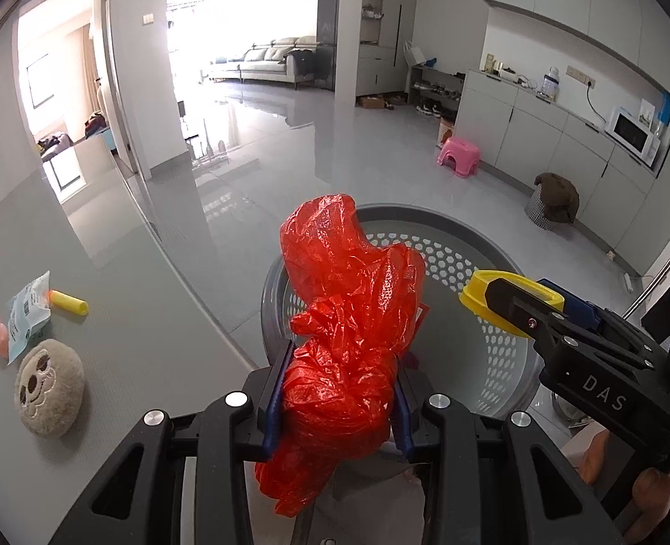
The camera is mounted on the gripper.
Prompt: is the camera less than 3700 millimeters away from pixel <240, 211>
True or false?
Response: True.

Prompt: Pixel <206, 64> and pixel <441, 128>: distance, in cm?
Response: Approximately 554.5 centimeters.

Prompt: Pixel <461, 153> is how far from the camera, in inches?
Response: Approximately 71.8 inches.

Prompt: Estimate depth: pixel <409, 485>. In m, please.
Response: Approximately 0.659 meters.

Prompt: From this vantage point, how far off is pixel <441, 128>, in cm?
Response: Approximately 223.8 centimeters.

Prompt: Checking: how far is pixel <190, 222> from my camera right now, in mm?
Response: Approximately 1442 millimeters.

